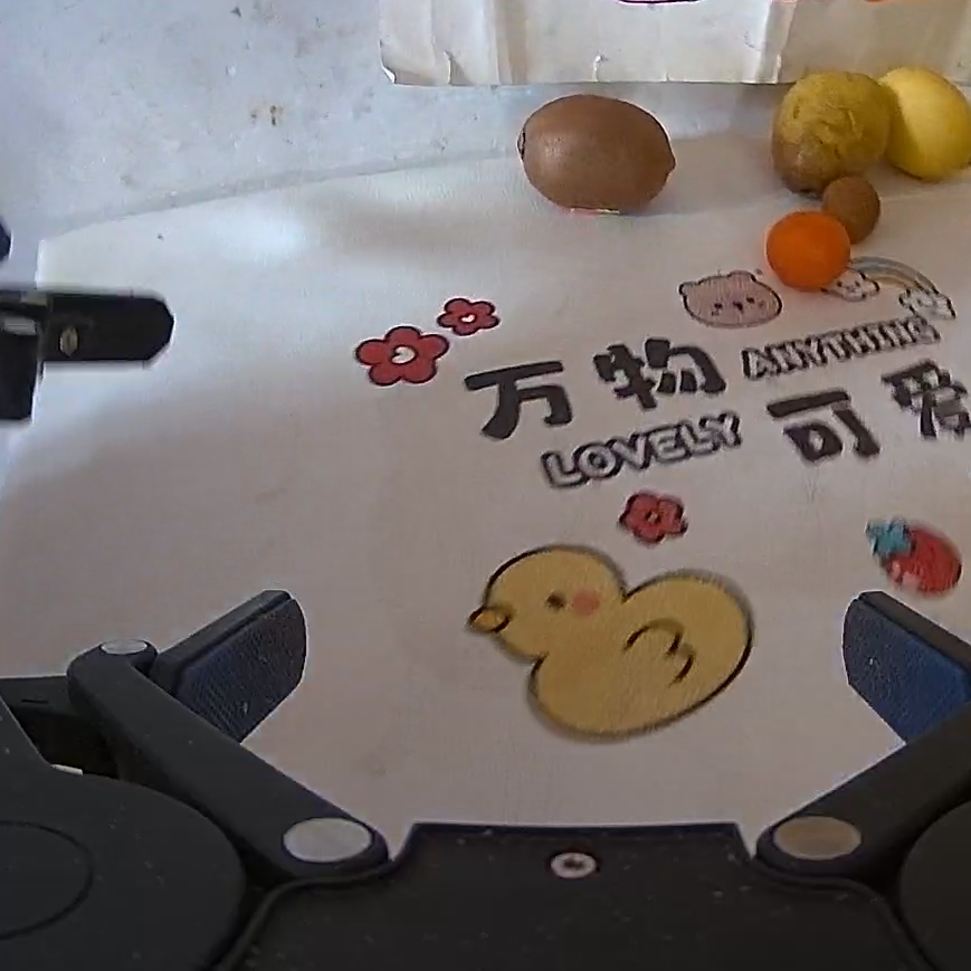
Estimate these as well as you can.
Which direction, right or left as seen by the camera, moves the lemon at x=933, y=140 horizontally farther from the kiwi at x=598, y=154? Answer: right
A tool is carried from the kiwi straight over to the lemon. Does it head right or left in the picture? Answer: right
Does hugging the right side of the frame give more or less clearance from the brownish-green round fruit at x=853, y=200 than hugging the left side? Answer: less
